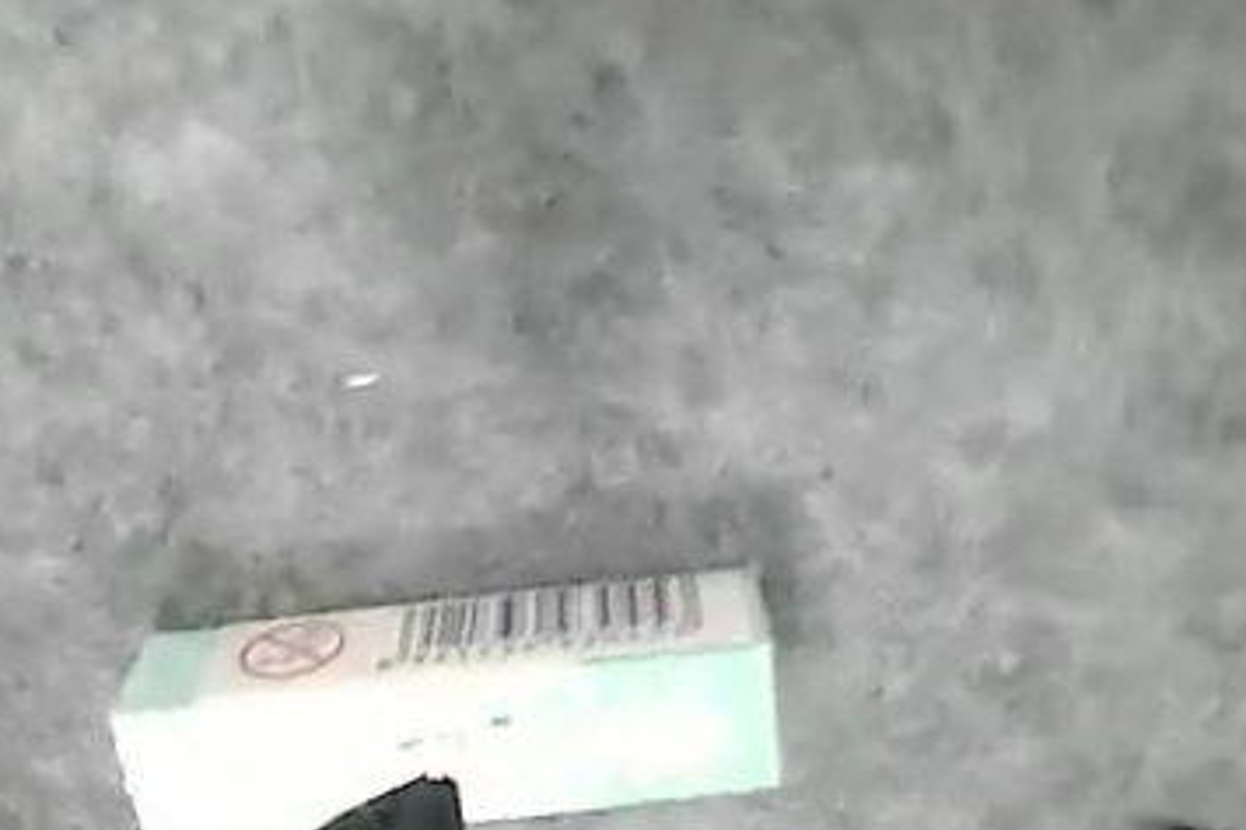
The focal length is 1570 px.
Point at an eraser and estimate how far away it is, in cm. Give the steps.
Pixel: (453, 698)
Endpoints: (115, 742), (774, 678)
Apparent size = √((774 - 115)² + (742 - 678)²) = 662 px
Real size ≈ 6.0 cm
Distance from the camera = focal length · real size / apparent size = 1570 · 6.0 / 662 = 14.2 cm
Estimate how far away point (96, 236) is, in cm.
13.9
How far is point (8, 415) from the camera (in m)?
0.14
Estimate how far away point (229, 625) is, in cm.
15.4
